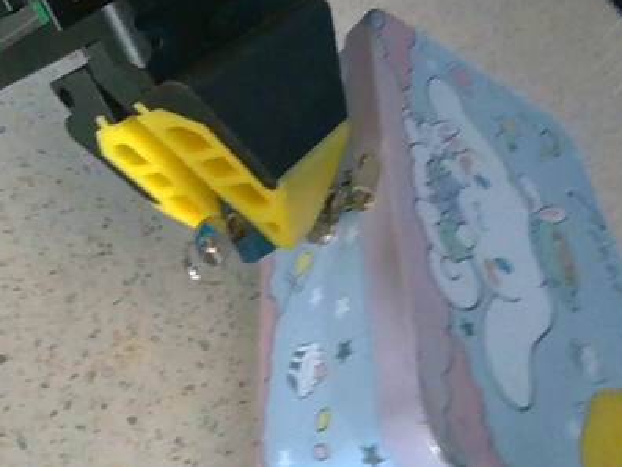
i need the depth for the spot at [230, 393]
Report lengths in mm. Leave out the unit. 232
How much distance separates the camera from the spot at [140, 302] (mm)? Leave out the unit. 236
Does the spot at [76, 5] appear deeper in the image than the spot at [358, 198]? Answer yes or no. No.
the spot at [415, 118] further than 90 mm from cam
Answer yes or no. Yes.
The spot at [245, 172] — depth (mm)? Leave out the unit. 154
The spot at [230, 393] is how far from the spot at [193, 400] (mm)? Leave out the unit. 14
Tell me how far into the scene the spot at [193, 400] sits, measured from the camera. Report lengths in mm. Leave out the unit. 225
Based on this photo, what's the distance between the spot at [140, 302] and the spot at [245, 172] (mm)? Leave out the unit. 104
